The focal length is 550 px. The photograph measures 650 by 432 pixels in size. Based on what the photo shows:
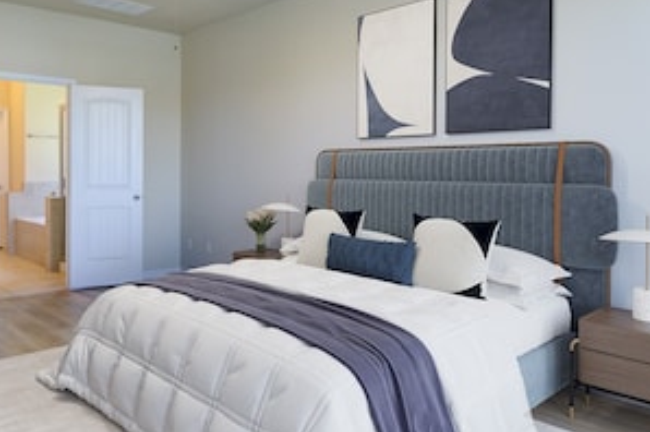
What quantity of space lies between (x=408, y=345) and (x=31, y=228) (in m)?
6.41

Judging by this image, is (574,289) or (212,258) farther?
(212,258)

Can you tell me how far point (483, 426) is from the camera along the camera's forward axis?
7.97ft

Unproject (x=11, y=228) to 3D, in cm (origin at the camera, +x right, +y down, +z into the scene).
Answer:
(-461, 16, 756)

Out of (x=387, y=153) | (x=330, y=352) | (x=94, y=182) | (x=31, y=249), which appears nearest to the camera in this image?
(x=330, y=352)

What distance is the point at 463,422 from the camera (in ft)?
7.70

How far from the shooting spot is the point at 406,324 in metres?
2.50

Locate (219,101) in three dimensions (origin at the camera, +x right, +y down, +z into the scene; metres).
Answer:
(-1.19, -1.27, 5.83)

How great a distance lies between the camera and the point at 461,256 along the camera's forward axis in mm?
3226

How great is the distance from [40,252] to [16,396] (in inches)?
173

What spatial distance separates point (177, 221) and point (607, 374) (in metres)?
4.81

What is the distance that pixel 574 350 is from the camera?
3131 mm

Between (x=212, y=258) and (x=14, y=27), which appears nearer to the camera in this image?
(x=14, y=27)

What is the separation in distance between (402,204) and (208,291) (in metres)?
1.77

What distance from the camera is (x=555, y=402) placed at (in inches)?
132

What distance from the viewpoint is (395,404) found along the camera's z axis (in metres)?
2.10

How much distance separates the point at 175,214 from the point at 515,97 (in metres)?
4.20

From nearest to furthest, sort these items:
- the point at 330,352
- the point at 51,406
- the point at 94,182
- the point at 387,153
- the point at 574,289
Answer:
1. the point at 330,352
2. the point at 51,406
3. the point at 574,289
4. the point at 387,153
5. the point at 94,182

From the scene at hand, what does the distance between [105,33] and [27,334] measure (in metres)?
3.31

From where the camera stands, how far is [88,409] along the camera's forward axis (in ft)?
9.38

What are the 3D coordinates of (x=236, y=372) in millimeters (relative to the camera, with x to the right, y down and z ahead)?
(-365, 606, 2193)

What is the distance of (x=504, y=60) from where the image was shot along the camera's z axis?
3.69 meters

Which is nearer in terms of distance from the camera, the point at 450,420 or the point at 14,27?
the point at 450,420
